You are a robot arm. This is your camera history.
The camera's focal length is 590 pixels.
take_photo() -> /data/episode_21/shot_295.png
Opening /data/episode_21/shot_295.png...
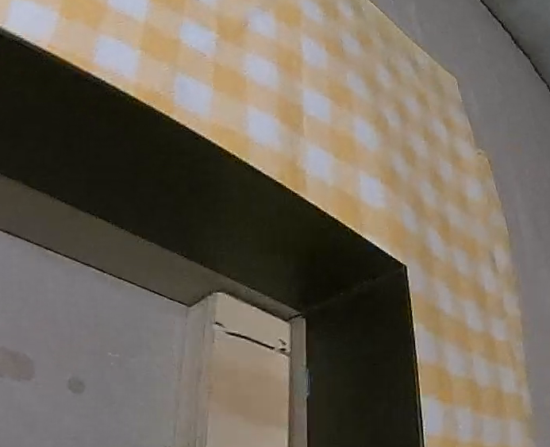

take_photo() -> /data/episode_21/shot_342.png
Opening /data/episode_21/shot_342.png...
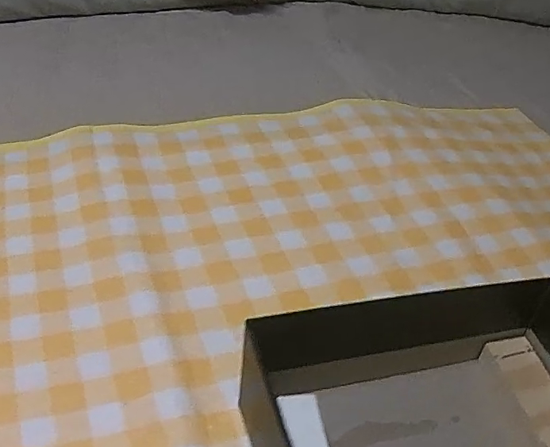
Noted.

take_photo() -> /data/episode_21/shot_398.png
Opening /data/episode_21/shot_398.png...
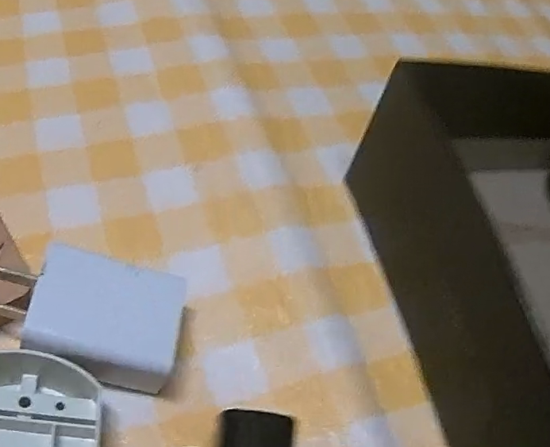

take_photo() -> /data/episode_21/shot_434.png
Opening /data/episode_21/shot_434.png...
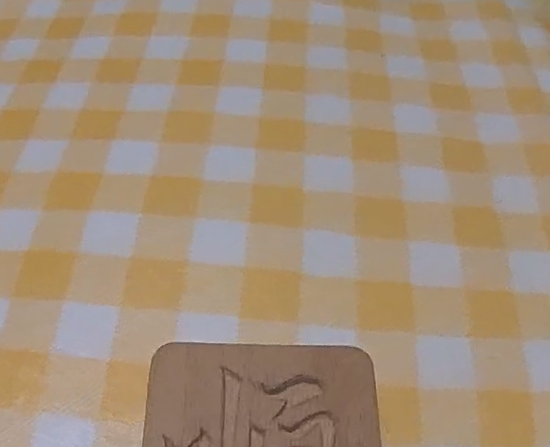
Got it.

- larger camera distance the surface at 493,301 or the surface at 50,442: the surface at 493,301
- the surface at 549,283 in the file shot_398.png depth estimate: 25.0 cm
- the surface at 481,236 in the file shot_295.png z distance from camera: 44.5 cm
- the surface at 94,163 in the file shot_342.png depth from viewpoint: 48.1 cm
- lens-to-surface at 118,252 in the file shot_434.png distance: 20.4 cm
